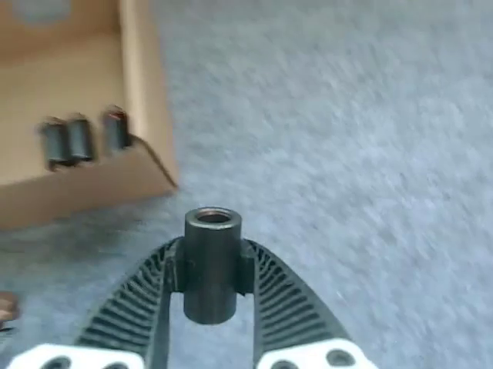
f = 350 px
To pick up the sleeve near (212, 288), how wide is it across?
~1.8 centimeters
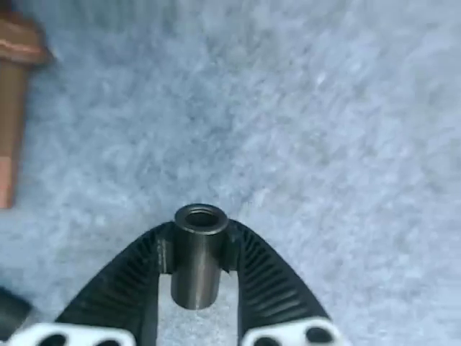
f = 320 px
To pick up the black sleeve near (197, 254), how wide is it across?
~1.8 centimeters
